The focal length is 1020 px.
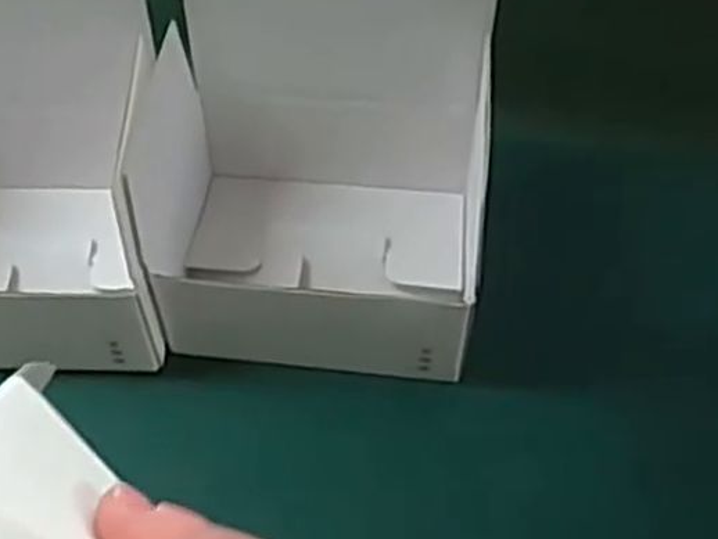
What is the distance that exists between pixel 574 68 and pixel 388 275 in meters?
0.253

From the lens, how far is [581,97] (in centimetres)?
69.3

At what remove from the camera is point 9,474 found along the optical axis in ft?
0.665

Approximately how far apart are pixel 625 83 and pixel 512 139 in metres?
0.112

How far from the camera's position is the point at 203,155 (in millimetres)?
548

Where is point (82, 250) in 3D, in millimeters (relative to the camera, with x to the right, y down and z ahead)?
(-147, -10, 528)

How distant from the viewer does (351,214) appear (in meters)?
0.534

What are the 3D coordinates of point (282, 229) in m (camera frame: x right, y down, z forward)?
(-0.041, -0.021, 0.529)

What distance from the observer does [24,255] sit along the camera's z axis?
52.4cm

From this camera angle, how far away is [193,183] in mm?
531

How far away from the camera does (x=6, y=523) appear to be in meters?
0.191

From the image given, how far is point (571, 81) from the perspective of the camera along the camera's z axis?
69.3 centimetres

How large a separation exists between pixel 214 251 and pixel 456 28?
0.168 meters

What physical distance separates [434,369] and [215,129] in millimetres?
167

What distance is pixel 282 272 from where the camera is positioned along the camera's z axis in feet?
1.690

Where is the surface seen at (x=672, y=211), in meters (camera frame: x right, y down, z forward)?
(0.165, -0.031, 0.565)

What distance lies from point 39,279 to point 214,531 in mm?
379
